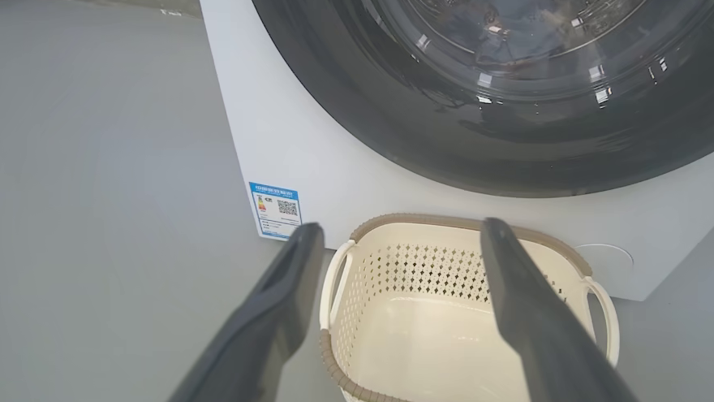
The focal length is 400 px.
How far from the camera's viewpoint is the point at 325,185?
512mm

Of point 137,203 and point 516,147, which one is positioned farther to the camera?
point 137,203

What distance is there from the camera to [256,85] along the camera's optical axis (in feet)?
1.400

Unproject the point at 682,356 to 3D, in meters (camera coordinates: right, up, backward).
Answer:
(0.442, -0.216, -0.498)

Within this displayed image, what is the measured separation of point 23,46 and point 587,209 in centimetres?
115.2

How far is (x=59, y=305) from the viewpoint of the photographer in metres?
0.568

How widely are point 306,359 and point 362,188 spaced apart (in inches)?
8.71

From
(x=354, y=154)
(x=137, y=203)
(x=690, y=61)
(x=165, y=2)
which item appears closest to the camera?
(x=690, y=61)

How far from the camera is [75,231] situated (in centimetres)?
65.1

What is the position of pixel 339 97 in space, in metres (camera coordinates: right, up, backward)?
(-0.017, 0.097, -0.376)

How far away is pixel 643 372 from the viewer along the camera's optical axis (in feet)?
1.591

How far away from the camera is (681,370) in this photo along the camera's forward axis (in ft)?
1.585

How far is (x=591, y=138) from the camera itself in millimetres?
338

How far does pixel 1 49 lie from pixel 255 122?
2.697ft

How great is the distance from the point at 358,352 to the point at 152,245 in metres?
0.345

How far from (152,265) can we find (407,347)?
0.377 metres

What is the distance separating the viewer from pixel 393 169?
465 mm

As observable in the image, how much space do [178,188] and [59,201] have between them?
17.9 centimetres

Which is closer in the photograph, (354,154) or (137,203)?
(354,154)

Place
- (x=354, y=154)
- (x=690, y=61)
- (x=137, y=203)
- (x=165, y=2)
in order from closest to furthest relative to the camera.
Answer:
(x=690, y=61), (x=354, y=154), (x=137, y=203), (x=165, y=2)

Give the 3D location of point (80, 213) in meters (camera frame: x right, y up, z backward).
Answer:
(-0.429, -0.019, -0.671)

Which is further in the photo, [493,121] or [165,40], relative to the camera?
[165,40]

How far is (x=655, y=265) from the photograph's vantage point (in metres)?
0.480
